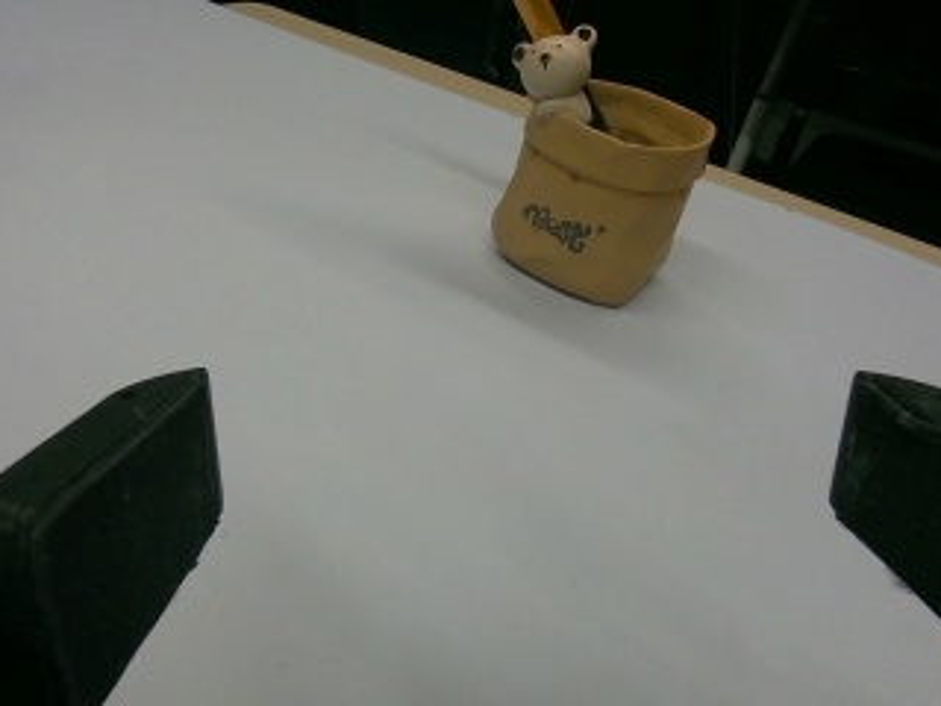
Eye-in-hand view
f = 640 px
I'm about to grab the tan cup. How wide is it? approx. 0.074 m
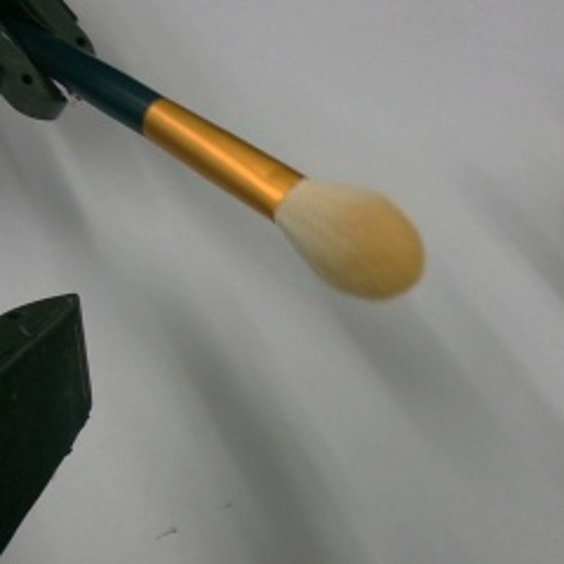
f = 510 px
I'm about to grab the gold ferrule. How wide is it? approx. 0.012 m
